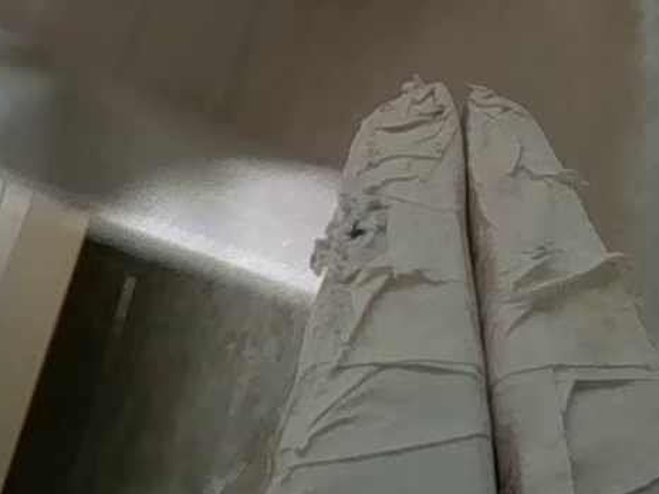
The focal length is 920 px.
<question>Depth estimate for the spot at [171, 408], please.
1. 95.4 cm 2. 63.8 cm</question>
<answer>2. 63.8 cm</answer>
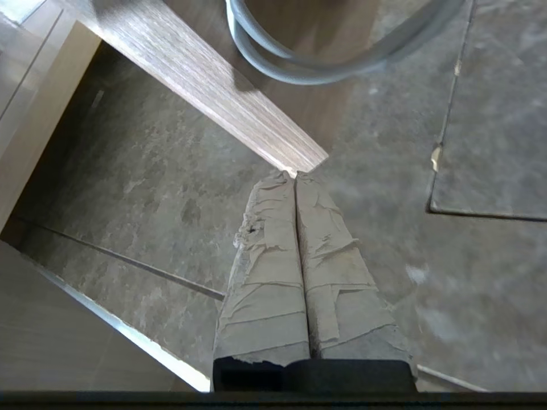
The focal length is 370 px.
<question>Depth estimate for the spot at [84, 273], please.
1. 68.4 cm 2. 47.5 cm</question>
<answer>2. 47.5 cm</answer>
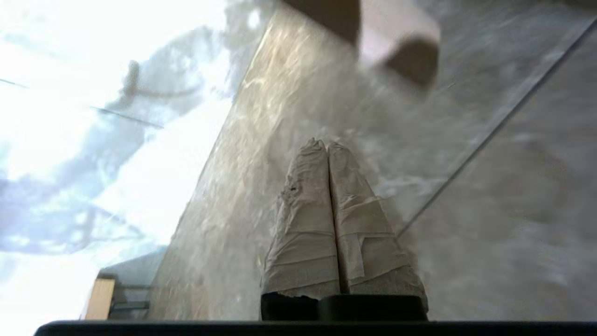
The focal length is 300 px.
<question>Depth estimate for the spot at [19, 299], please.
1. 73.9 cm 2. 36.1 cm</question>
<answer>1. 73.9 cm</answer>
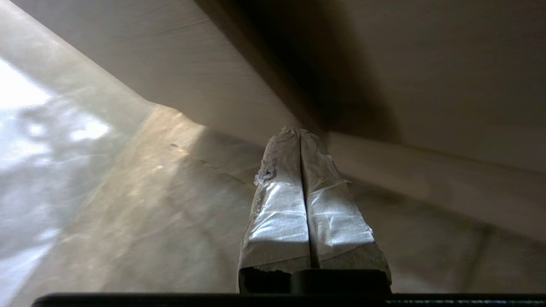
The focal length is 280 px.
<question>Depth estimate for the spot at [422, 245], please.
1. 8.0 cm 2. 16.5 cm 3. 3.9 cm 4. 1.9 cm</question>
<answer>2. 16.5 cm</answer>
